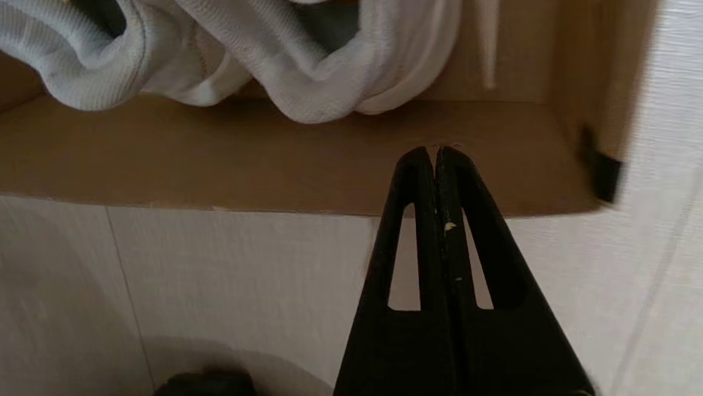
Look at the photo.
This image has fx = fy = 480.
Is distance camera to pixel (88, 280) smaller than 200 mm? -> no
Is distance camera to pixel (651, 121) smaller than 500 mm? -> yes
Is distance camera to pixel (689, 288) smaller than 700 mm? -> yes
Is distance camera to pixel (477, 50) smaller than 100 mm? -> no
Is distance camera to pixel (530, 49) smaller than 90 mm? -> no
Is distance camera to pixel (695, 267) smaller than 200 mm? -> no
